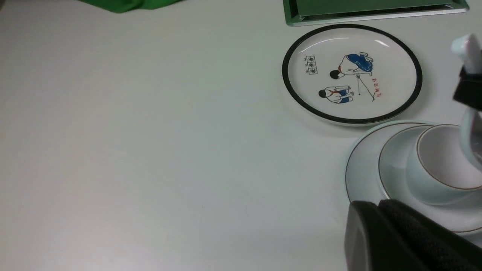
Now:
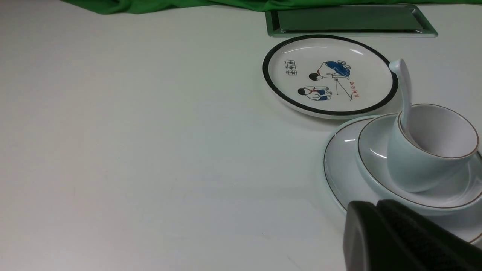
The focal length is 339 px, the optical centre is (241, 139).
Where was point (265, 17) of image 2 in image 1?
[283, 2]
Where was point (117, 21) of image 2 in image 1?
[133, 19]
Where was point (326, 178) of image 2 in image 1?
[348, 194]
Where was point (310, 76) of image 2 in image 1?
[331, 74]
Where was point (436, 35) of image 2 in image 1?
[467, 10]
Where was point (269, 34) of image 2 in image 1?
[287, 22]
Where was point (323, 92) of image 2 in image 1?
[344, 92]
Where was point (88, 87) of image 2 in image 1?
[115, 101]
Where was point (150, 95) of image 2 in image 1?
[174, 107]
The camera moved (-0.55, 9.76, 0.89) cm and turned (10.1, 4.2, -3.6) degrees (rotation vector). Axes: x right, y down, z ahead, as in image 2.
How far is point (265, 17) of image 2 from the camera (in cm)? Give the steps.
Same point in image 1: (283, 2)
Lens distortion: small
Without the rotation = (283, 2) rotated by (-10.1, -4.2, 3.6) degrees = (263, 70)
Shift in y = 70 - 17 = 53 px
Pixels from centre = 70 - 139 = -69 px
Depth = (focal length × move down - pixels from centre × move ahead) / shift = (339 × 9.76 - (-69) × 0.89) / 53 = (3308.64 - (-61.41)) / 53 = 3370.05 / 53 = 63.6 cm
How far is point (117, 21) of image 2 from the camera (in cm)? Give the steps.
Same point in image 1: (133, 19)
Lens distortion: small
Without the rotation = (133, 19) rotated by (-10.1, -4.2, 3.6) degrees = (117, 74)
Shift in y = 74 - 21 = 53 px
Pixels from centre = 74 - 139 = -65 px
Depth = (focal length × move down - pixels from centre × move ahead) / shift = (339 × 9.76 - (-65) × 0.89) / 53 = (3308.64 - (-57.85)) / 53 = 3366.49 / 53 = 63.5 cm
